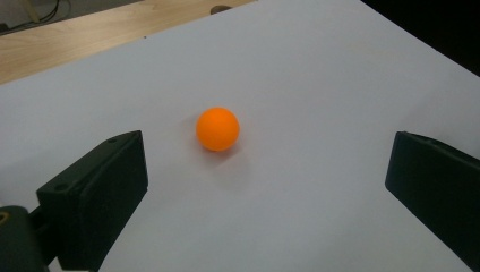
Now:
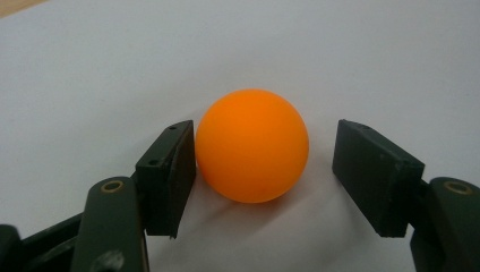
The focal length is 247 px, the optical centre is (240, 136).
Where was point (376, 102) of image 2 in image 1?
[270, 114]
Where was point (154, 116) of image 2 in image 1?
[168, 119]
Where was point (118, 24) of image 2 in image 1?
[139, 70]
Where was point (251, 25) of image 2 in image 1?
[213, 75]
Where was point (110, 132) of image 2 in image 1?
[147, 126]
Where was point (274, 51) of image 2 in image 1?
[225, 89]
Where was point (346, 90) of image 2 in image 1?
[258, 109]
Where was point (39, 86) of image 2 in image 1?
[102, 103]
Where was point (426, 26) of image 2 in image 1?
[295, 80]
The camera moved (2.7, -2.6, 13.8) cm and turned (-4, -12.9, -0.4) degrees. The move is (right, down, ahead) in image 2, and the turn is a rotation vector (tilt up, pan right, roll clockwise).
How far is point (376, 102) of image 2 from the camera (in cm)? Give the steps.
In image 1: (270, 114)
Lens distortion: small
Without the rotation = (270, 114) rotated by (4, 12.9, 0.4) degrees = (330, 95)
Parallax in x = 330 − 376 = -46 px
Pixels from centre = 330 − 240 = 90 px
Depth = (focal length × move right − pixels from centre × move ahead) ÷ parallax = (247 × 2.7 − 90 × 13.8) ÷ (-46) = (666.9 − 1242) ÷ (-46) = -575.1 ÷ (-46) = 12.5 cm
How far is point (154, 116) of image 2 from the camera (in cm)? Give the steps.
In image 1: (168, 119)
Lens distortion: small
Without the rotation = (168, 119) rotated by (4, 12.9, 0.4) degrees = (225, 102)
Parallax in x = 225 − 154 = 71 px
Pixels from centre = 225 − 240 = -15 px
Depth = (focal length × move right − pixels from centre × move ahead) ÷ parallax = (247 × 2.7 − (-15) × 13.8) ÷ 71 = (666.9 − (-207)) ÷ 71 = 873.9 ÷ 71 = 12.3 cm
